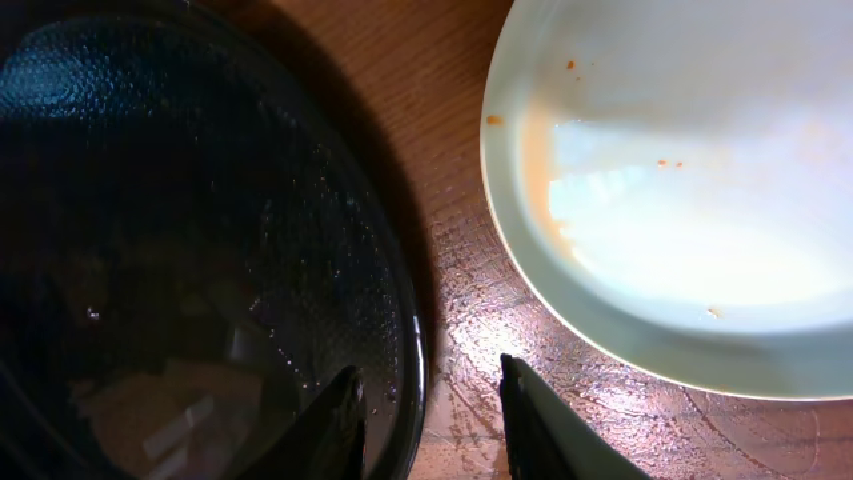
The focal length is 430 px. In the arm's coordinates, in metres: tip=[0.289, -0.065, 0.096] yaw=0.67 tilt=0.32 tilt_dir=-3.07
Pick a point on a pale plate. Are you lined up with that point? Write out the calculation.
Pale plate: pixel (668, 127)
Going straight down, the gripper lands at: (486, 258)
Gap right in the image ~ 0.067 m
Gap up in the image ~ 0.058 m
Image right, in the arm's axes = (cos(yaw), sin(yaw)) = (cos(0.67), sin(0.67)) = (0.784, 0.621)
Image up, in the arm's axes = (-sin(yaw), cos(yaw)) = (-0.621, 0.784)
Move = gap right * image right + gap up * image up = 0.067 * (0.784, 0.621) + 0.058 * (-0.621, 0.784) = (0.017, 0.087) m
Goal = tip + move = (0.289, -0.065) + (0.017, 0.087) = (0.306, 0.022) m
Length of the move = sqrt(0.017**2 + 0.087**2) = 0.089 m
Lined up (within 0.02 m)? 0.089 >= 0.02, so no
